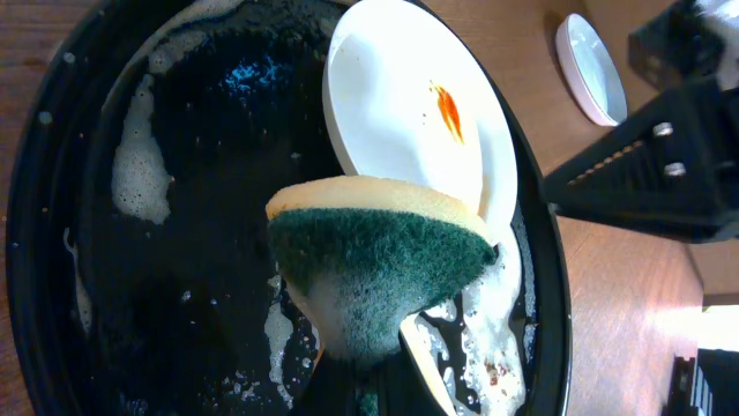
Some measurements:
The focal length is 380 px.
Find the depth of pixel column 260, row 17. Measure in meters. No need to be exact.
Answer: Roughly 0.21 m from the viewpoint.
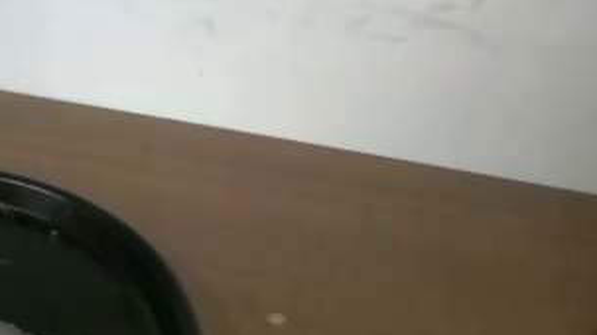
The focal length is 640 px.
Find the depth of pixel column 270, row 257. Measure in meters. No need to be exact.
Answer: Roughly 0.45 m from the viewpoint.
